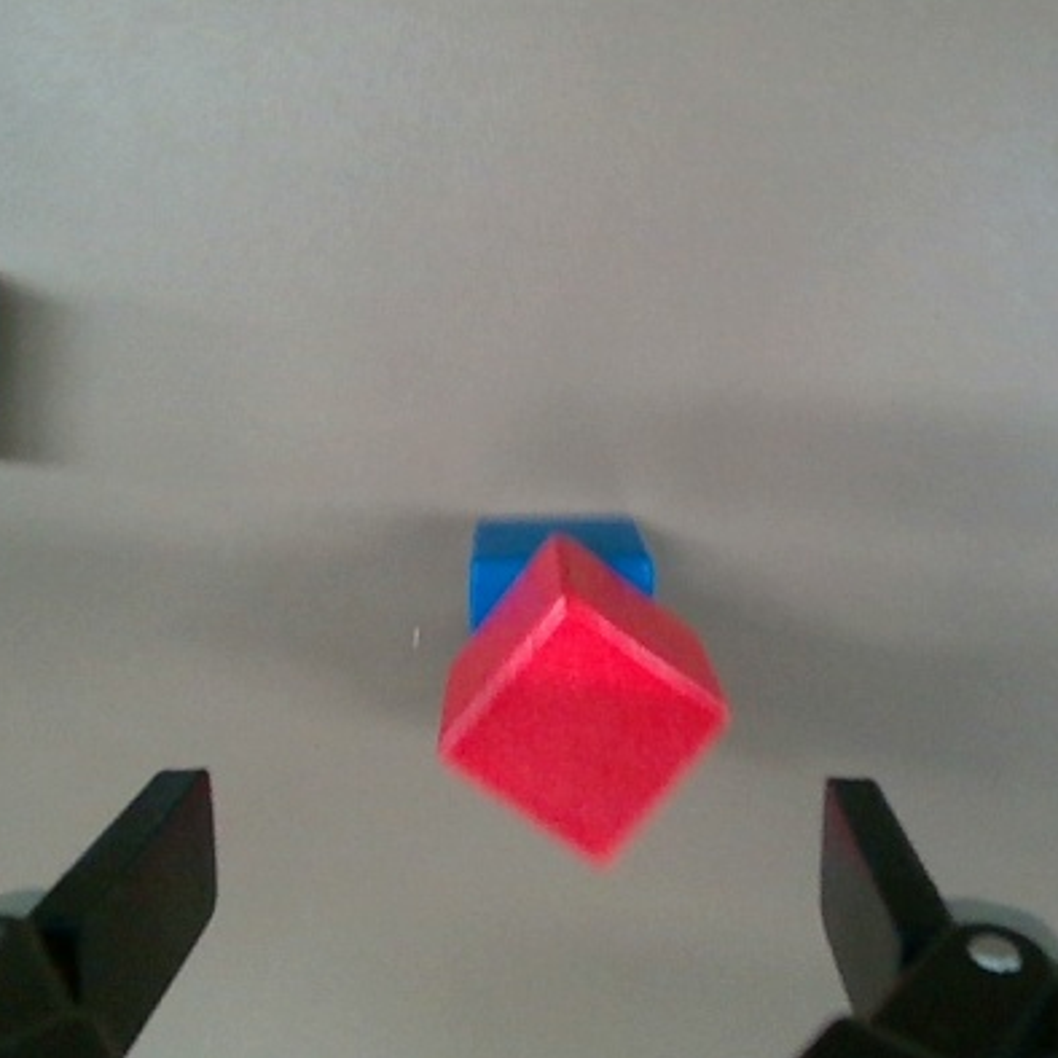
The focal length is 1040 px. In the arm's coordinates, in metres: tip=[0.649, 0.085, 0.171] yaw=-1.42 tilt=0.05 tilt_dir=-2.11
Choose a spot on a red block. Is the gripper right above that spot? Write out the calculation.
Red block: at (581, 704)
Where the gripper would land: (533, 646)
Offset right in the image ~ 0.011 m
Offset up in the image ~ -0.014 m
Image right, in the arm's axes = (cos(yaw), sin(yaw)) = (cos(-1.42), sin(-1.42)) = (0.150, -0.989)
Image up, in the arm's axes = (-sin(yaw), cos(yaw)) = (0.989, 0.150)
Move = offset right * image right + offset up * image up = 0.011 * (0.150, -0.989) + (-0.014) * (0.989, 0.150) = (-0.012, -0.013) m
New position = tip + move = (0.649, 0.085) + (-0.012, -0.013) = (0.637, 0.072) m
Length of the move = sqrt((-0.012)**2 + (-0.013)**2) = 0.018 m
Lined up (within 0.02 m)? 0.018 < 0.02, so yes
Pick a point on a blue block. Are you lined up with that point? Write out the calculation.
Blue block: at (503, 543)
Where the gripper would land: (533, 646)
Offset right in the image ~ -0.008 m
Offset up in the image ~ 0.006 m
Image right, in the arm's axes = (cos(yaw), sin(yaw)) = (cos(-1.42), sin(-1.42)) = (0.150, -0.989)
Image up, in the arm's axes = (-sin(yaw), cos(yaw)) = (0.989, 0.150)
Move = offset right * image right + offset up * image up = -0.008 * (0.150, -0.989) + 0.006 * (0.989, 0.150) = (0.005, 0.009) m
New position = tip + move = (0.649, 0.085) + (0.005, 0.009) = (0.654, 0.094) m
Length of the move = sqrt(0.005**2 + 0.009**2) = 0.010 m
Lined up (within 0.02 m)? 0.010 < 0.02, so yes
